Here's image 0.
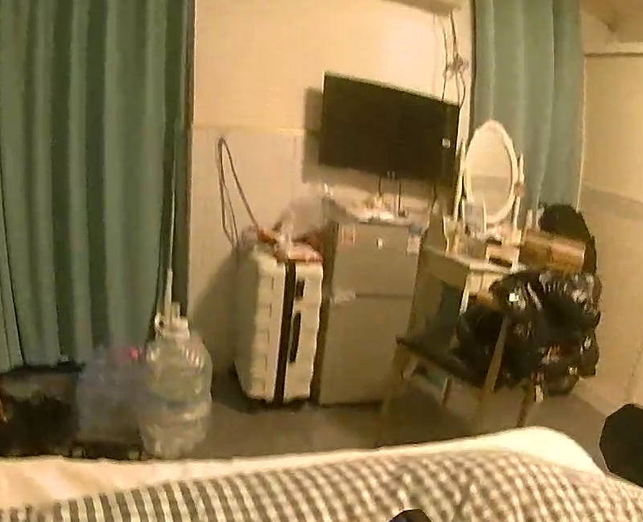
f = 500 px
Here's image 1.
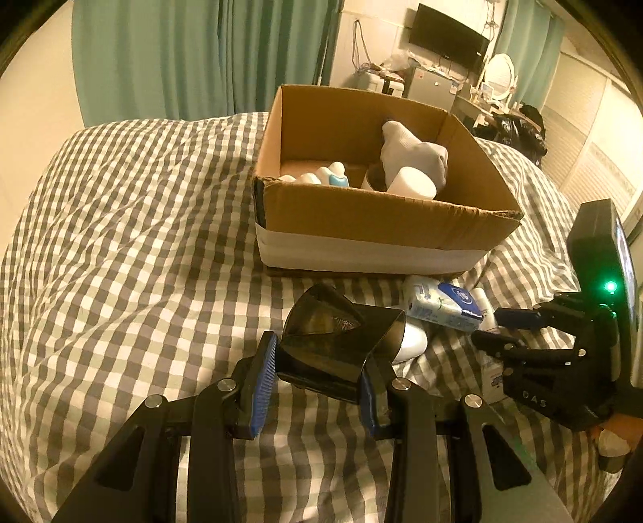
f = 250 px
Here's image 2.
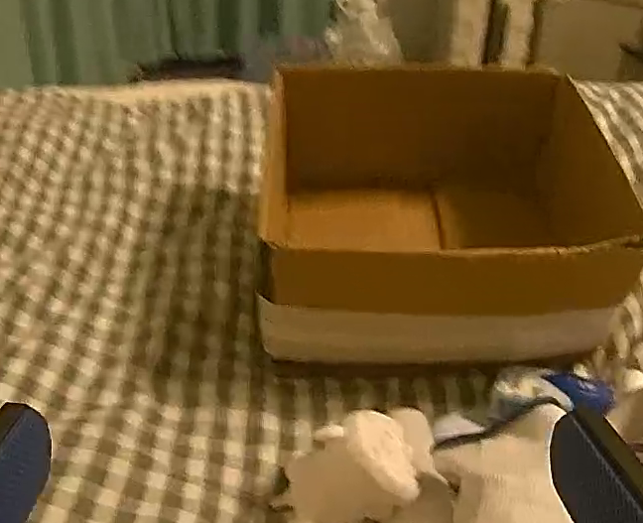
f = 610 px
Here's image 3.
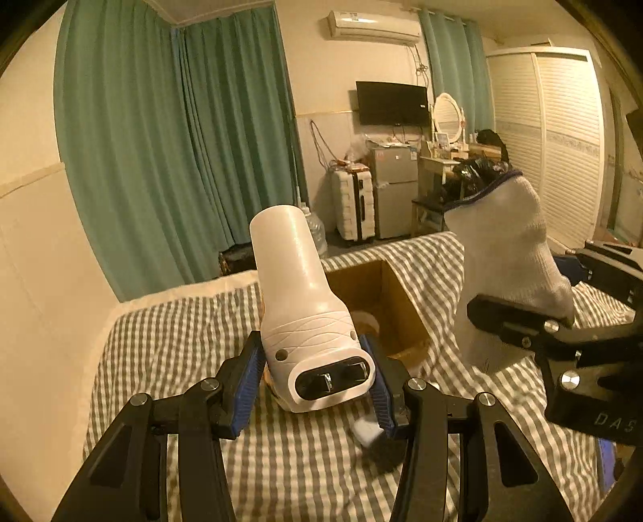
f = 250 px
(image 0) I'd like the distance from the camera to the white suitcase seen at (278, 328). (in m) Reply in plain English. Measured from the camera, the white suitcase seen at (278, 328) is 1.92 meters away.
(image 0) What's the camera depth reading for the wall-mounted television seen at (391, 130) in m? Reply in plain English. The depth of the wall-mounted television seen at (391, 130) is 2.31 meters.
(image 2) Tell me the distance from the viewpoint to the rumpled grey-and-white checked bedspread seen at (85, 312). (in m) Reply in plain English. The rumpled grey-and-white checked bedspread seen at (85, 312) has a depth from the camera of 0.36 meters.
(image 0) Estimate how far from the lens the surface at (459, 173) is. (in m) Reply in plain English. Looking through the camera, the surface at (459, 173) is about 2.43 meters away.
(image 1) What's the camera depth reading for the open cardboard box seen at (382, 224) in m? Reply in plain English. The scene depth at the open cardboard box seen at (382, 224) is 0.15 meters.
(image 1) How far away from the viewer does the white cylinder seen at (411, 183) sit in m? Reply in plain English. Relative to the camera, the white cylinder seen at (411, 183) sits at a depth of 0.15 meters.
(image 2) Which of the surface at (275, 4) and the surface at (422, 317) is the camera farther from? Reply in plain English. Between the surface at (275, 4) and the surface at (422, 317), the greater distance from the camera belongs to the surface at (275, 4).
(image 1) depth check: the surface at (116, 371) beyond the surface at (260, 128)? nope
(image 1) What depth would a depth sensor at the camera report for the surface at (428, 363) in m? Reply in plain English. Seen from the camera, the surface at (428, 363) lies at a depth of 0.19 meters.
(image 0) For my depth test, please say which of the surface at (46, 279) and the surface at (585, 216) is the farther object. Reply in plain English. Of the surface at (46, 279) and the surface at (585, 216), the more distant from the viewpoint is the surface at (585, 216).
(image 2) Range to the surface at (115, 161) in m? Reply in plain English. The picture puts the surface at (115, 161) at a depth of 0.50 meters.
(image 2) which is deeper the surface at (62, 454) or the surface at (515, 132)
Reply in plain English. Of the surface at (62, 454) and the surface at (515, 132), the one with the larger depth is the surface at (515, 132).
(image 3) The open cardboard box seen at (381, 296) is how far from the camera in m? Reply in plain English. The camera sees the open cardboard box seen at (381, 296) at a depth of 0.47 meters.
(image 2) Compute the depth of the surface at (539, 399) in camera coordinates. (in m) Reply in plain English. The surface at (539, 399) is at a depth of 0.29 meters.
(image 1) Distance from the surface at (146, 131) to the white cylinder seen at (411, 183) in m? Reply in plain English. As the crow flies, the white cylinder seen at (411, 183) to the surface at (146, 131) is 0.39 meters.
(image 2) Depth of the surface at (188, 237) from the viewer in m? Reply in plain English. The camera sees the surface at (188, 237) at a depth of 0.44 meters.
